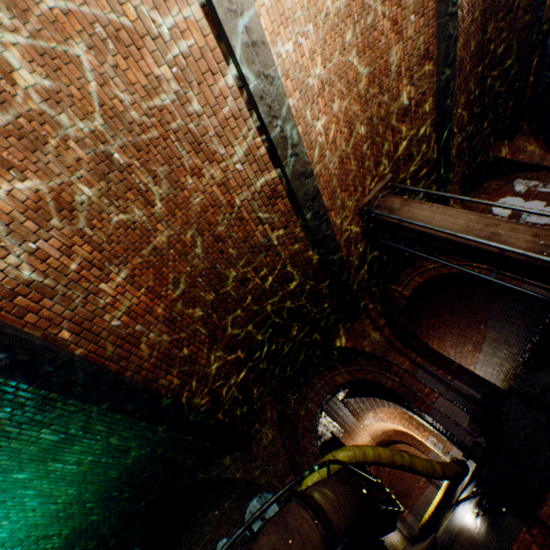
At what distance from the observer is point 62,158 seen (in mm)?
3395

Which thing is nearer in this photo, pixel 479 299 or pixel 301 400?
pixel 301 400

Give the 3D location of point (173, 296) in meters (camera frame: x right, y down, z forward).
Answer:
(-1.87, 0.40, 5.06)

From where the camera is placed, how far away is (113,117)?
3533 mm

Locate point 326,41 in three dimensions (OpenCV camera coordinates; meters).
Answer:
(0.93, -4.17, 4.91)

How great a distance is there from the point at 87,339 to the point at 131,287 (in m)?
0.99

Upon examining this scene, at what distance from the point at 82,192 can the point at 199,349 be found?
142 inches

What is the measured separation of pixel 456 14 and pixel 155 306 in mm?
8843

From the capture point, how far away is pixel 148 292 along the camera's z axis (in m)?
4.70

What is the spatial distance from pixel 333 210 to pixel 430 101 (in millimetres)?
3911

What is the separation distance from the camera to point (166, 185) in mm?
4242

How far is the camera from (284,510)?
15.1ft

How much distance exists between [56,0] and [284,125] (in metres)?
2.97

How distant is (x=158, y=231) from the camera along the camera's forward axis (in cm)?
446

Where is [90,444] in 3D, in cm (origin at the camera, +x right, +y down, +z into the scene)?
(-344, 317, 513)

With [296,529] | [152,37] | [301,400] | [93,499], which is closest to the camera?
[152,37]

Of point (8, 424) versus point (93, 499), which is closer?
point (8, 424)

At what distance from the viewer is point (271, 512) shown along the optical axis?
7746 mm

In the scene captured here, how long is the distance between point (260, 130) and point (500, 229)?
16.8 feet

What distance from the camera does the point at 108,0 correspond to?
303cm

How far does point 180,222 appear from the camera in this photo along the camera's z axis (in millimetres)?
4613

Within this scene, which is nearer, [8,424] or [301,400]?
[8,424]

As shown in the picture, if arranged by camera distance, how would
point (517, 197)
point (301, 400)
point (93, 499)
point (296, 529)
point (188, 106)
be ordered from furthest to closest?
point (517, 197) > point (301, 400) > point (93, 499) > point (296, 529) > point (188, 106)
